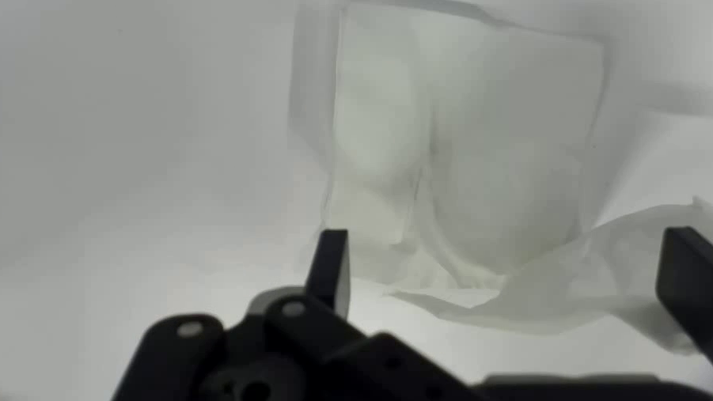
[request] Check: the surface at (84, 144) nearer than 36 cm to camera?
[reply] Yes.
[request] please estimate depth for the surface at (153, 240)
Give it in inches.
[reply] It's about 10.4 in away.
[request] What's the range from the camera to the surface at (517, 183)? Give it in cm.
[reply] The camera is 26.1 cm from the surface at (517, 183).
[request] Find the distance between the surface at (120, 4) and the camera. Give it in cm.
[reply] It's about 22.9 cm away.
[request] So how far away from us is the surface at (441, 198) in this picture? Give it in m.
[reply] Depth: 0.262 m.
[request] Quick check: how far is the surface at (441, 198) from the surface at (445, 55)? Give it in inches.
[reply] Roughly 2.5 in in a straight line.
